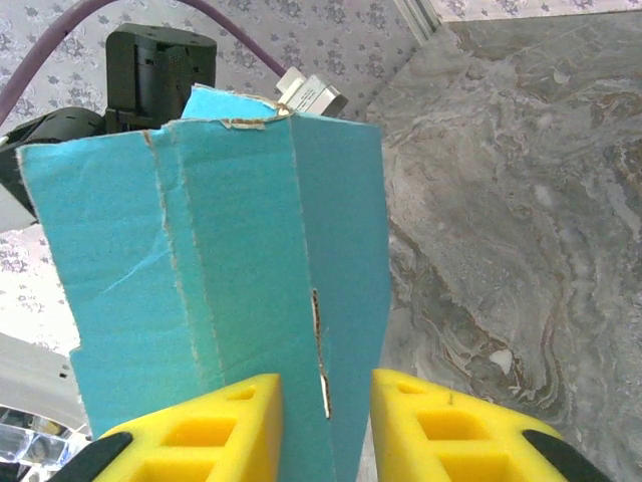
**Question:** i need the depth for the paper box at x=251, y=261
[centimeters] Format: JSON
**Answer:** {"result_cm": 8}

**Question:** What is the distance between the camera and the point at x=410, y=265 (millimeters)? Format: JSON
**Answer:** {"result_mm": 473}

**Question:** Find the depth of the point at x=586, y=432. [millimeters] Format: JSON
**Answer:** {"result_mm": 280}

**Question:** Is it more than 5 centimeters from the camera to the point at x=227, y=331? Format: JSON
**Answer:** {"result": true}

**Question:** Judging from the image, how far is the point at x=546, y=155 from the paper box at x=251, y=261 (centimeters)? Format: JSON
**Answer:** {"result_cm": 45}

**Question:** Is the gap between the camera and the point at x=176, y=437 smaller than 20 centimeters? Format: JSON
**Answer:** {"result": true}

